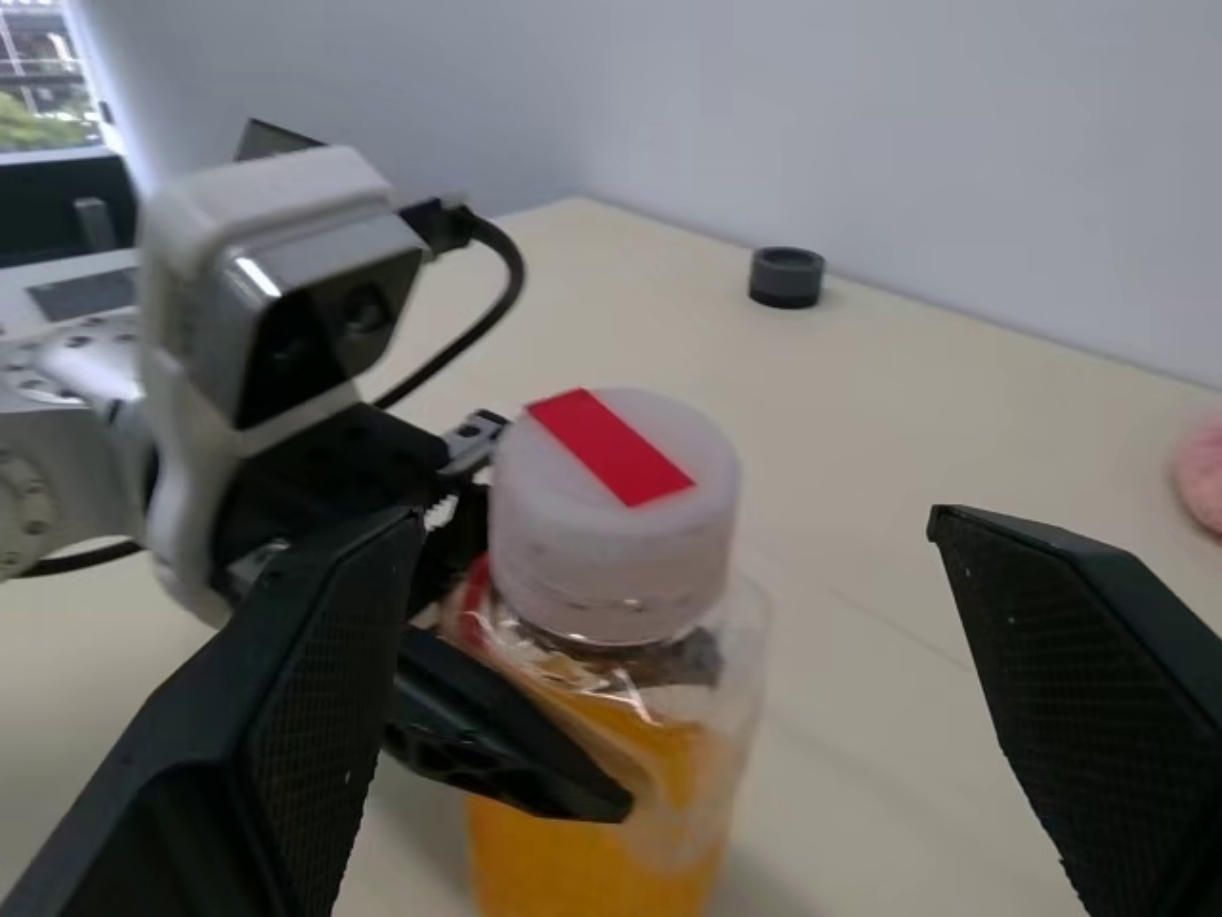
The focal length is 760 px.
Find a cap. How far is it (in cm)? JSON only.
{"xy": [613, 509], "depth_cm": 10.9}
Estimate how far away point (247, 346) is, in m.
0.13
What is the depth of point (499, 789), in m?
0.12
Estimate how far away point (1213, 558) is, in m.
0.37
